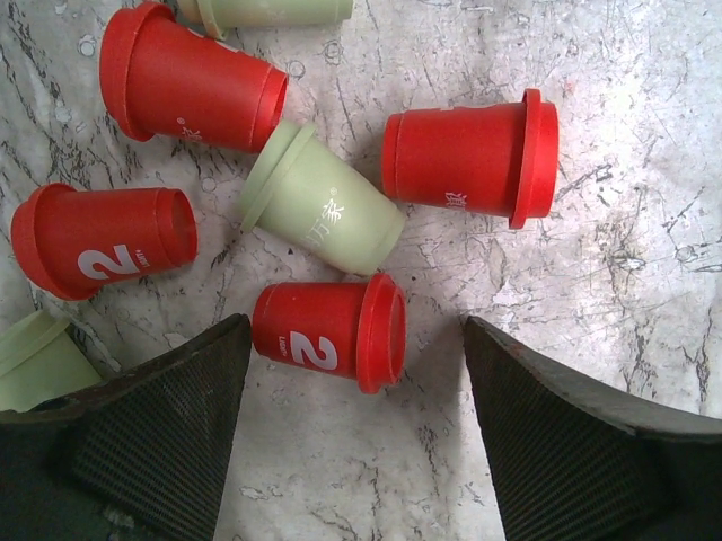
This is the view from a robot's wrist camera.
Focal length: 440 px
the point at (78, 111) or the point at (191, 68) nearer to camera
[a] the point at (191, 68) [b] the point at (78, 111)
Answer: [a]
Say the depth of the point at (460, 436).
[a] 107 mm [b] 249 mm [c] 163 mm
Answer: [c]
How far away from the viewer does the point at (40, 112) sit?
[a] 276 mm [b] 41 mm [c] 146 mm [d] 78 mm
Answer: [c]
